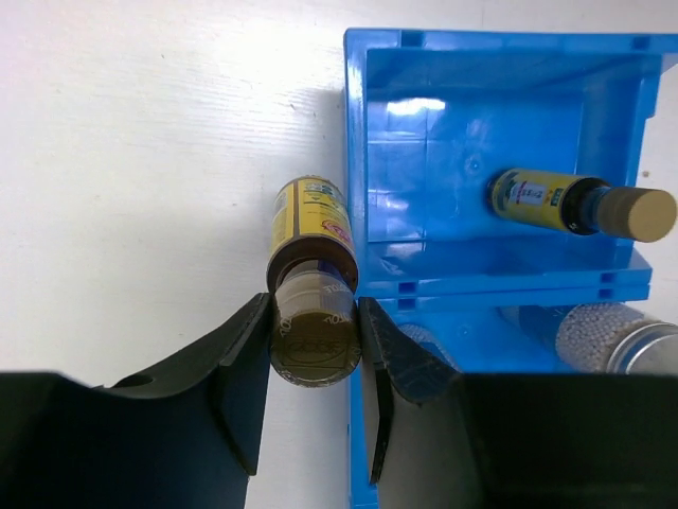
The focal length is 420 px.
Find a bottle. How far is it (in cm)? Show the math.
Position in the image: (583, 206)
Opposite edges: (578, 234), (585, 178)
Apparent size = sqrt((585 - 578)**2 + (234 - 178)**2) = 56 px
Actual size ~ 3.6 cm
Depth = focal length * actual size / apparent size = 420 * 3.6 / 56 = 27.0 cm
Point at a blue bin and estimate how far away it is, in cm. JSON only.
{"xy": [450, 108], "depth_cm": 34.0}
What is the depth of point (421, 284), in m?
0.256
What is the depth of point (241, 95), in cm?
32.5
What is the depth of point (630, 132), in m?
0.308
